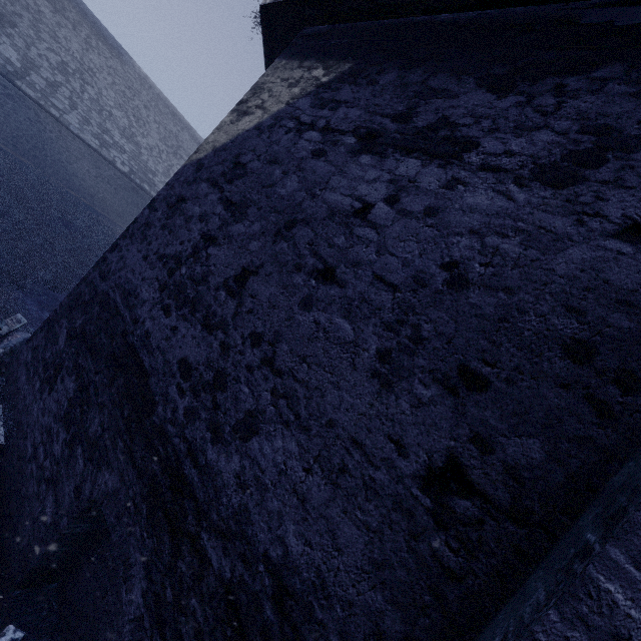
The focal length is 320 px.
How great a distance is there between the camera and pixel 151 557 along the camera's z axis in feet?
7.99

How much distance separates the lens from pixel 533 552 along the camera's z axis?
147 centimetres

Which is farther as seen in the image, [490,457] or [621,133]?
[621,133]

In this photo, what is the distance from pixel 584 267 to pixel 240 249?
9.39 feet

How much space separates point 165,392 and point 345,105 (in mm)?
3619

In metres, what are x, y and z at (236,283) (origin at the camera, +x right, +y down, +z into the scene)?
(-0.83, -0.36, 3.19)

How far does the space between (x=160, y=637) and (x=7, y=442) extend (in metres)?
3.60

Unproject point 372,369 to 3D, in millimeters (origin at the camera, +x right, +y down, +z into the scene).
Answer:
(351, 330, 2180)

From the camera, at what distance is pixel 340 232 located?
281cm

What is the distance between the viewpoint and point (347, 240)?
8.95ft

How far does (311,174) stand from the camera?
3365 millimetres

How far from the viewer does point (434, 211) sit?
7.96 ft

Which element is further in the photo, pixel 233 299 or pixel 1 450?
pixel 1 450

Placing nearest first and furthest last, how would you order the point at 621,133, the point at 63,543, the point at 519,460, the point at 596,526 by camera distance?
1. the point at 596,526
2. the point at 519,460
3. the point at 621,133
4. the point at 63,543

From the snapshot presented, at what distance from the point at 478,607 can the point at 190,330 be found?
2973mm

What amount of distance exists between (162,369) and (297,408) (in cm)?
169

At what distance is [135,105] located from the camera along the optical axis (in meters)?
22.0

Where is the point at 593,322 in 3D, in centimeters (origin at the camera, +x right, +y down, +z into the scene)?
(145, 1, 170)

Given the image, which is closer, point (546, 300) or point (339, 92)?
point (546, 300)

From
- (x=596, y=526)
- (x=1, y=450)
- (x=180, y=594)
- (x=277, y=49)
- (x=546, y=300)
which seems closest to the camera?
(x=596, y=526)

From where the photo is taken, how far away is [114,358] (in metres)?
3.71

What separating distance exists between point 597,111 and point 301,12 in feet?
14.6

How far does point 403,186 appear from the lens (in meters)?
2.68
